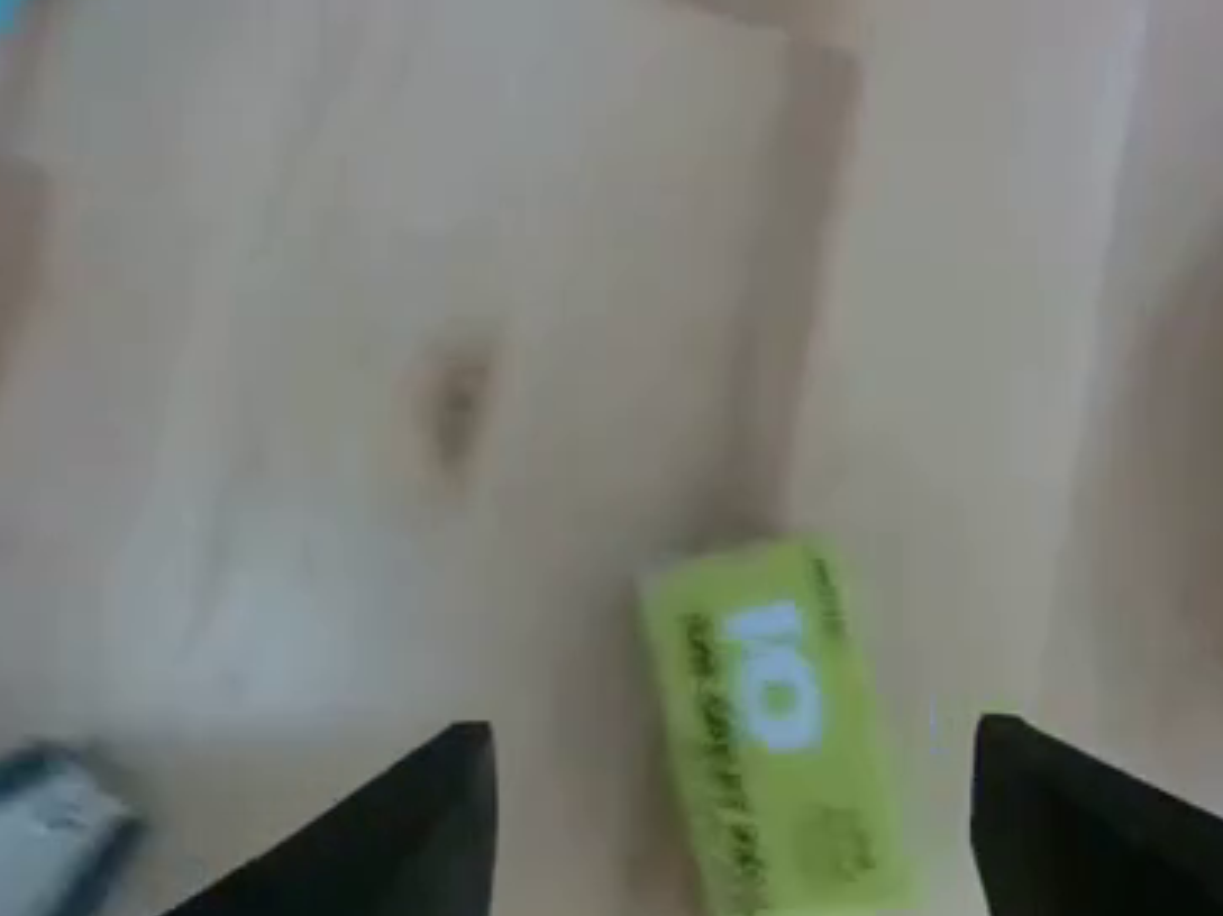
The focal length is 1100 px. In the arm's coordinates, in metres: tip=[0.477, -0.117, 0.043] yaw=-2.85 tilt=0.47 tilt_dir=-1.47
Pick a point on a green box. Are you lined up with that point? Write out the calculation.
Green box: pixel (773, 782)
Spot straight below the gripper: (713, 765)
Error right in the picture ≈ 0.008 m
Error up in the picture ≈ -0.002 m
Picture right, in the arm's axes = (cos(yaw), sin(yaw)) = (cos(-2.85), sin(-2.85)) = (-0.958, -0.287)
Picture up, in the arm's axes = (-sin(yaw), cos(yaw)) = (0.287, -0.958)
Move = error right × picture right + error up × picture up = 0.008 × (-0.958, -0.287) + (-0.002) × (0.287, -0.958) = (-0.008, 0.000) m
Target = tip + move = (0.477, -0.117) + (-0.008, 0.000) = (0.469, -0.117) m
Distance to move = √((-0.008)² + 0.000²) = 0.008 m
Lined up (within 0.02 m)? 0.008 < 0.02, so yes
